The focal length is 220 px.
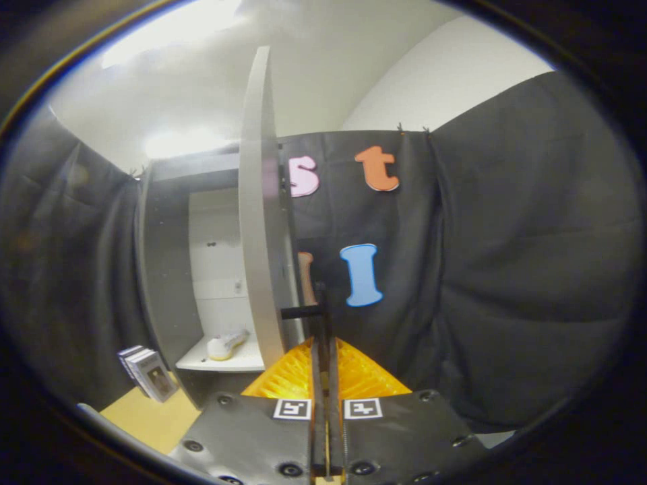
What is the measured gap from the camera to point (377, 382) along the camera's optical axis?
0.276ft

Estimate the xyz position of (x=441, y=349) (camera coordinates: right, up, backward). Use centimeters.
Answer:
(57.1, -59.0, -83.4)

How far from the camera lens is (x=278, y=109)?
1.724 meters

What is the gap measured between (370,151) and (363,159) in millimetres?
69

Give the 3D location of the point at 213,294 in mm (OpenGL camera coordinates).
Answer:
(-379, -201, -671)

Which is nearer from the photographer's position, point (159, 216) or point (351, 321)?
point (159, 216)

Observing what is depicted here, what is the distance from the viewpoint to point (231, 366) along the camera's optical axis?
41.2 cm

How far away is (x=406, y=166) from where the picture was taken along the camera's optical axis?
966 millimetres

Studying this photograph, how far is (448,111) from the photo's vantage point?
80.7 cm

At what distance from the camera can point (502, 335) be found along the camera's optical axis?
0.545 metres

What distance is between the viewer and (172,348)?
39.2 centimetres

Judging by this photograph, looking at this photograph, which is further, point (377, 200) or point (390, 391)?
point (377, 200)

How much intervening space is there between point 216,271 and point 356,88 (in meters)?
1.991

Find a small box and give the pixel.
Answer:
[149, 374]

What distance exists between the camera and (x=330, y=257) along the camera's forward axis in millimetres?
936

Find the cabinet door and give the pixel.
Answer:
(259, 222)

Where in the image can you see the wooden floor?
[149, 417]

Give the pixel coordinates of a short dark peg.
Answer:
(301, 312)

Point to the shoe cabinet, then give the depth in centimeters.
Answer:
[163,269], 46.2 centimeters

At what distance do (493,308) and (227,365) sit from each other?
0.906 metres

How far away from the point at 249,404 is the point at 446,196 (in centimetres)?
108.1

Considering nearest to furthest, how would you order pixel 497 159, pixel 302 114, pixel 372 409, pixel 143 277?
1. pixel 372 409
2. pixel 143 277
3. pixel 497 159
4. pixel 302 114
